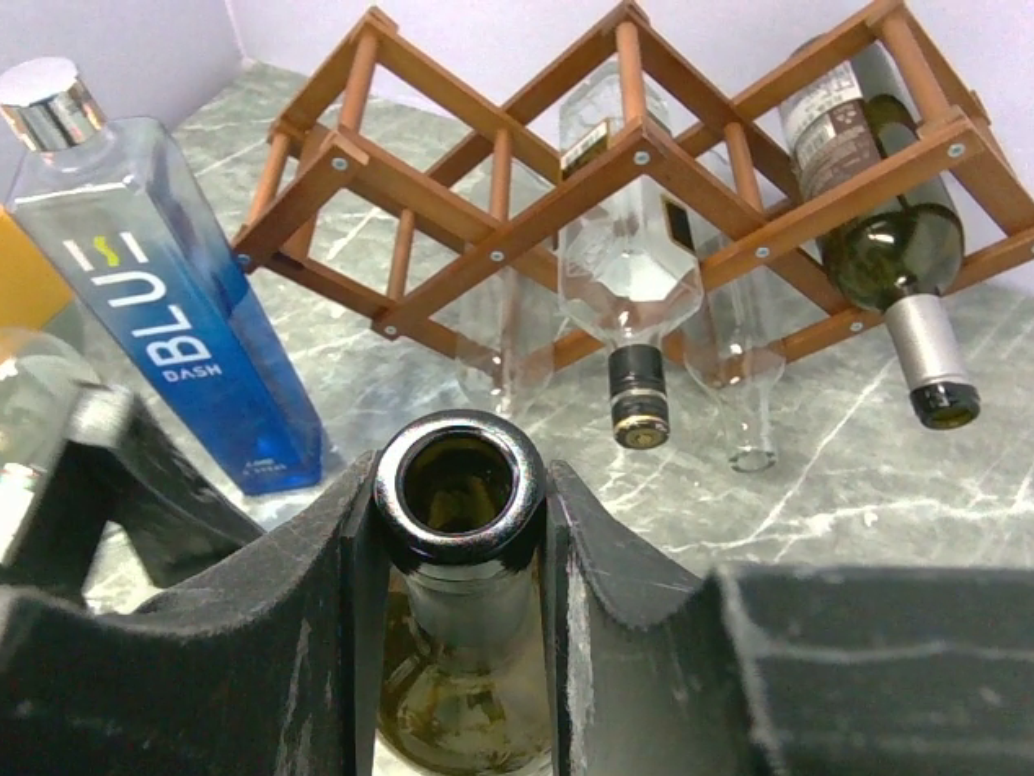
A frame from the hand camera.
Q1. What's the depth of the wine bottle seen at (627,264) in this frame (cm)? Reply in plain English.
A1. Around 39 centimetres.

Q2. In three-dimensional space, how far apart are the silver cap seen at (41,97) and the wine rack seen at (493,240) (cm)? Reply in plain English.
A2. My estimate is 23 centimetres.

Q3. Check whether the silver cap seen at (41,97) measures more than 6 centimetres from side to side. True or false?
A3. false

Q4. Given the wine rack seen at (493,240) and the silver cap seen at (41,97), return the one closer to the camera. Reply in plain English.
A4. The silver cap, by the look of it.

